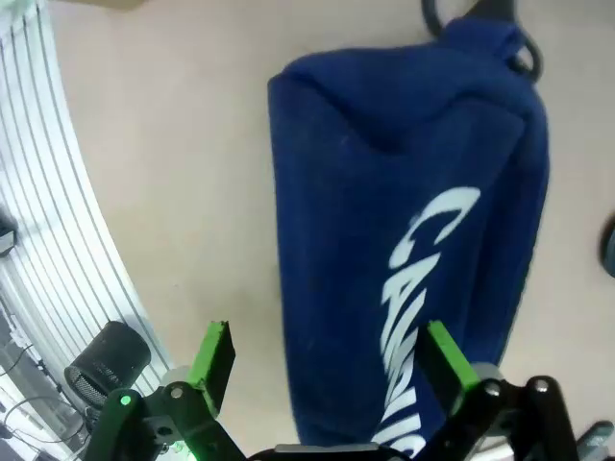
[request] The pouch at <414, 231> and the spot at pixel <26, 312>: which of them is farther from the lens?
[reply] The spot at pixel <26, 312>
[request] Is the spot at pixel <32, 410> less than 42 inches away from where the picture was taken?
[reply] Yes
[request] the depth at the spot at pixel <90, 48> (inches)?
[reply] 5.3 inches
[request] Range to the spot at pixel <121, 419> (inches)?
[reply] 3.1 inches
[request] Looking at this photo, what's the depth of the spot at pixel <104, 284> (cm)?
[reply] 38.4 centimetres
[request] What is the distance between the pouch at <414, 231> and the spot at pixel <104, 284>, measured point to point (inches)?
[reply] 15.9 inches
